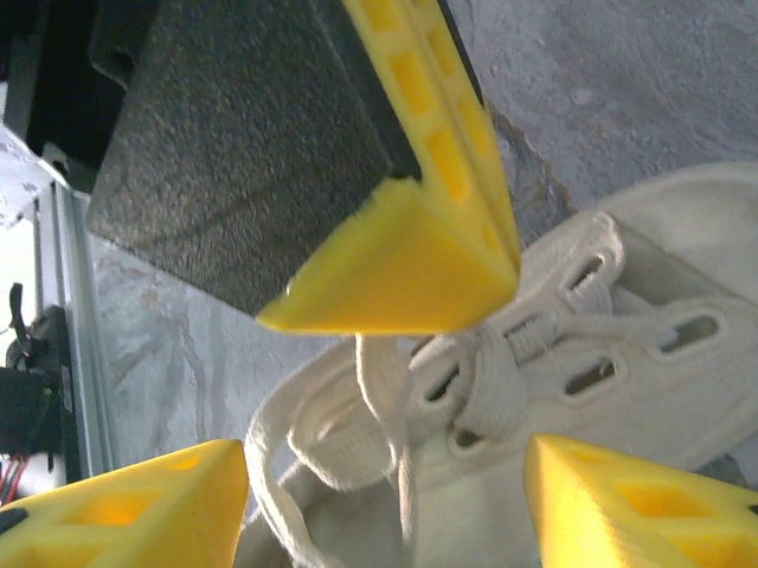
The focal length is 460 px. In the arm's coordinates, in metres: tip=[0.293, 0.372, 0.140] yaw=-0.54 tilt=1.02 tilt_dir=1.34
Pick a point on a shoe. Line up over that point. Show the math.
Shoe: pixel (622, 348)
Where the gripper would land: (455, 479)
Offset right in the picture: about 0.049 m
Offset up in the picture: about 0.034 m
Picture right, in the arm's axes = (cos(yaw), sin(yaw)) = (cos(-0.54), sin(-0.54)) = (0.858, -0.514)
Picture up, in the arm's axes = (-sin(yaw), cos(yaw)) = (0.514, 0.858)
Move = offset right * picture right + offset up * picture up = 0.049 * (0.858, -0.514) + 0.034 * (0.514, 0.858) = (0.060, 0.004) m
Goal = tip + move = (0.293, 0.372) + (0.060, 0.004) = (0.353, 0.376) m
Length of the move = sqrt(0.060^2 + 0.004^2) = 0.060 m
Lined up before moving (within 0.02 m)? 0.060 >= 0.02, so no
